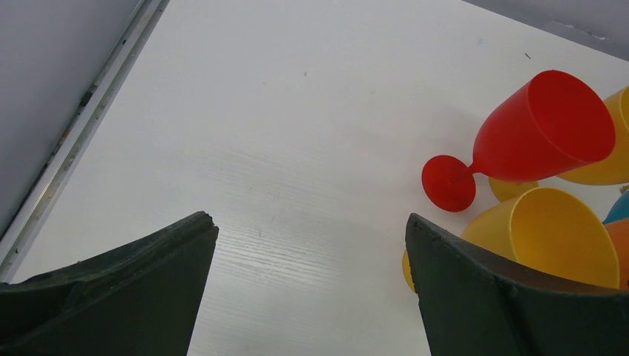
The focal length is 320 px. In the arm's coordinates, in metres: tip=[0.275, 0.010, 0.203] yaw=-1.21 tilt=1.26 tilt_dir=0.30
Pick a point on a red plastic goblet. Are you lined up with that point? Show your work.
Red plastic goblet: at (531, 124)
Where the gripper would land if it went straight down: (277, 265)
Offset right in the image ≈ 0.174 m
Offset up in the image ≈ 0.091 m
Image right, in the arm's axes = (cos(yaw), sin(yaw)) = (cos(-1.21), sin(-1.21)) = (0.353, -0.936)
Image up, in the arm's axes = (-sin(yaw), cos(yaw)) = (0.936, 0.353)
Move = offset right * image right + offset up * image up = 0.174 * (0.353, -0.936) + 0.091 * (0.936, 0.353) = (0.147, -0.131) m
Goal = tip + move = (0.275, 0.010) + (0.147, -0.131) = (0.422, -0.121) m
Distance to move = sqrt(0.147^2 + (-0.131)^2) = 0.197 m
Lined up (within 0.02 m)? 0.197 >= 0.02, so no
